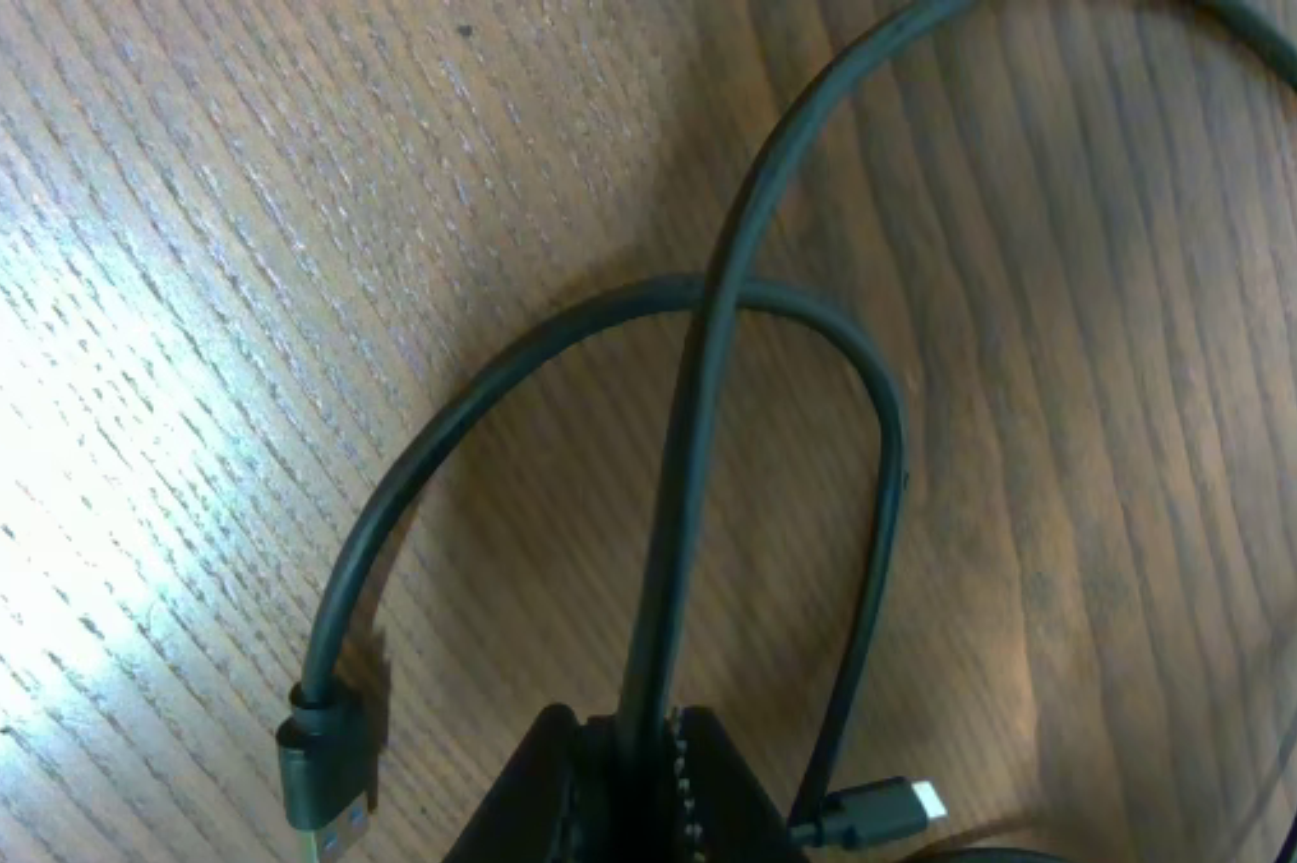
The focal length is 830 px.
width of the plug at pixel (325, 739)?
The plug at pixel (325, 739): about 0.014 m.
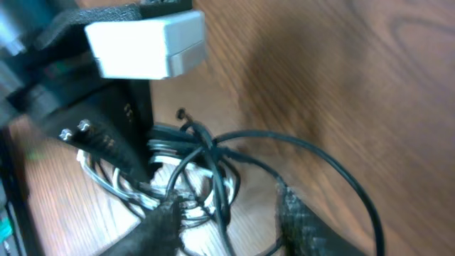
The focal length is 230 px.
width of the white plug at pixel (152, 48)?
The white plug at pixel (152, 48): about 0.024 m.
